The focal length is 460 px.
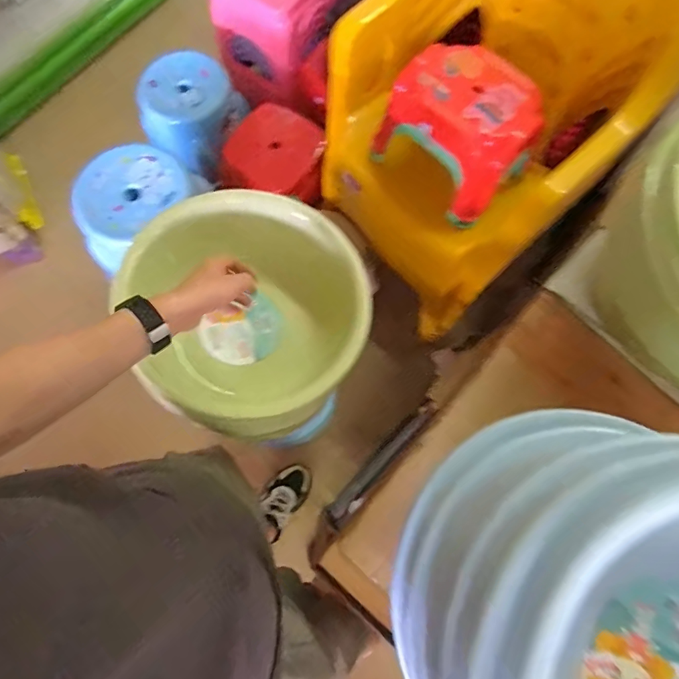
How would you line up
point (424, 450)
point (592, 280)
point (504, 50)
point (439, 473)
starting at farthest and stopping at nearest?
point (504, 50) → point (592, 280) → point (424, 450) → point (439, 473)

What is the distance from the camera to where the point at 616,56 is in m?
0.850

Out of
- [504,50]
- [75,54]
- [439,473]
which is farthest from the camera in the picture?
[75,54]

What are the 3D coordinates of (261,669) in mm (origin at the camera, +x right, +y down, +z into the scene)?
(-82, 345, 479)

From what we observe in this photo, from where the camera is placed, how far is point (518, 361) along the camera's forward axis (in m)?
0.700

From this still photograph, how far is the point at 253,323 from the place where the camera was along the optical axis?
0.777 m

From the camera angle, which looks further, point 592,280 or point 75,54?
point 75,54

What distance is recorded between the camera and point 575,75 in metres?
0.911

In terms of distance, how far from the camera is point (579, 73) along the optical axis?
90.5cm

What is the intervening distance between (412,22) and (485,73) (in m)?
0.226

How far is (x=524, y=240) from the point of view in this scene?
91.2 cm

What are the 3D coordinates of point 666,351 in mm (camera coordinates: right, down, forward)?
(488, 18, 683)

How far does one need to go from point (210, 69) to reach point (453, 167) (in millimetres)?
779

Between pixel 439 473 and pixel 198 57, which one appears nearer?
pixel 439 473

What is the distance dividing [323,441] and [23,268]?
1.194 metres

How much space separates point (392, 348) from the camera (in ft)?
4.450

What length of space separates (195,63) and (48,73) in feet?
2.682

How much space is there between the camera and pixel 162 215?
67.6 centimetres

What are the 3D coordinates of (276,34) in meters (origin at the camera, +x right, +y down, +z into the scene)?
(-0.181, -0.871, 1.306)

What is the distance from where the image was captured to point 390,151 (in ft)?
3.211

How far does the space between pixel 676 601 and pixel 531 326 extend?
1.395 feet

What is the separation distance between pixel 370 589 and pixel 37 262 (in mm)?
1597
